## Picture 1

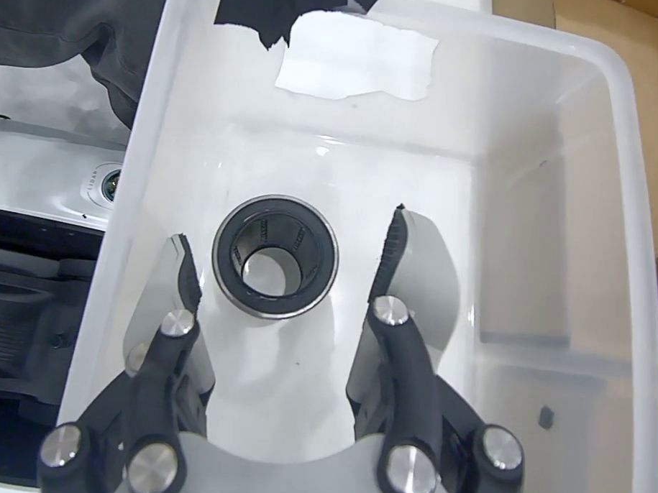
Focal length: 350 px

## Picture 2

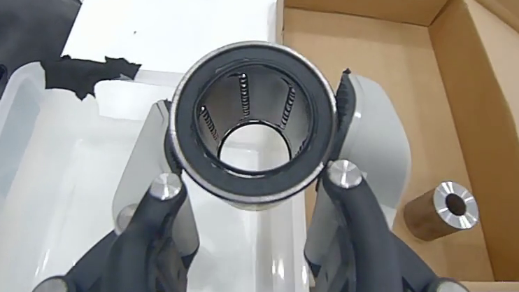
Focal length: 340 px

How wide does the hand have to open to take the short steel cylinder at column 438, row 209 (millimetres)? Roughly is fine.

38 mm

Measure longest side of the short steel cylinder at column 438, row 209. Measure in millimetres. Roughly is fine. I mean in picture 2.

62 mm

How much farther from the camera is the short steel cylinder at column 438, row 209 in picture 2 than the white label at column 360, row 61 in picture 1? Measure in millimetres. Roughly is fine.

95 mm

